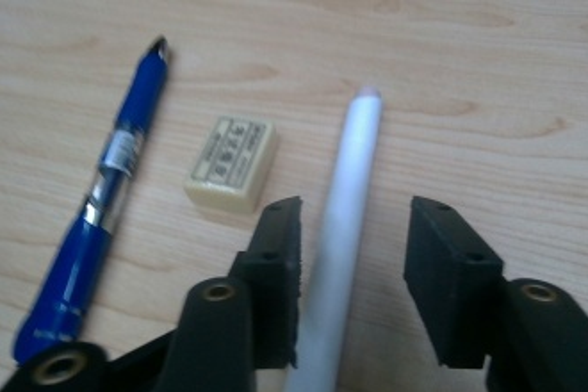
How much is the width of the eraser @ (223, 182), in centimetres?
2

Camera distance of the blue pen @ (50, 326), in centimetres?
11

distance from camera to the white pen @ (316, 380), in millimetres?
97

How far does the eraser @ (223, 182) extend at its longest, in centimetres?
3

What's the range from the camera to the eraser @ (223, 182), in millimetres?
126

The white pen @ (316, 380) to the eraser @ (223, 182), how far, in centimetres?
7

